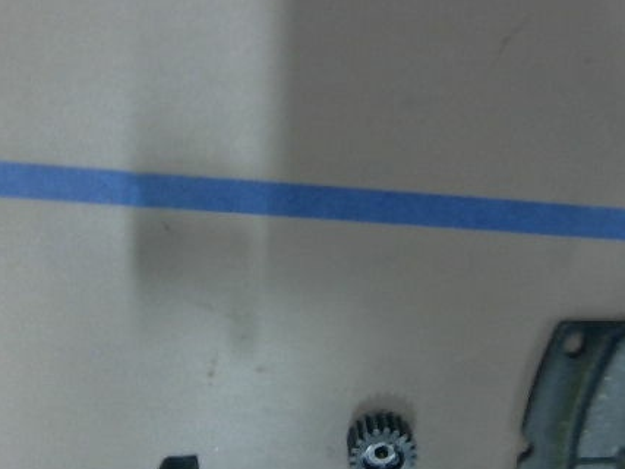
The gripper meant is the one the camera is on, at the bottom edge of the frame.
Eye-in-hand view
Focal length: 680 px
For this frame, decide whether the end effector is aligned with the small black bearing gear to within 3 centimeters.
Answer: Yes.
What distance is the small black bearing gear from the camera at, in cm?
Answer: Around 21.2 centimeters.
